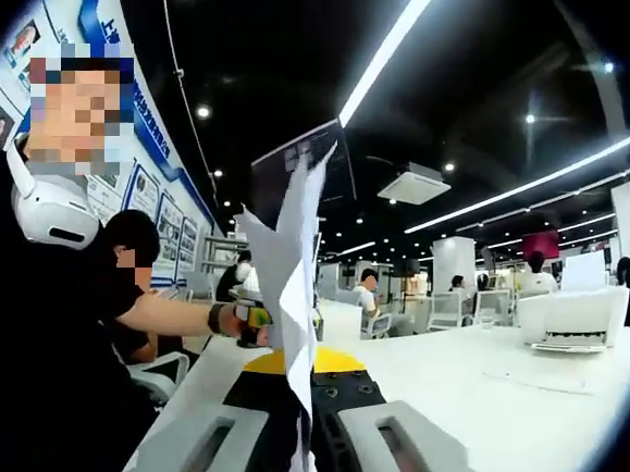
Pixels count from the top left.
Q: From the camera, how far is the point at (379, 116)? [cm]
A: About 237.7 cm.
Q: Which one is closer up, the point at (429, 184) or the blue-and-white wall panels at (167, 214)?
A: The blue-and-white wall panels at (167, 214) is the nearer one.
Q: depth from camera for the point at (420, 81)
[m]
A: That's 1.754 m.
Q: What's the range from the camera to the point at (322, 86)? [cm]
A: It's about 205.2 cm away.
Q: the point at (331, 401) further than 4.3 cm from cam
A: yes
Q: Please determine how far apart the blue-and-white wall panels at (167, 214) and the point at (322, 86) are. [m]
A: My estimate is 2.468 m.
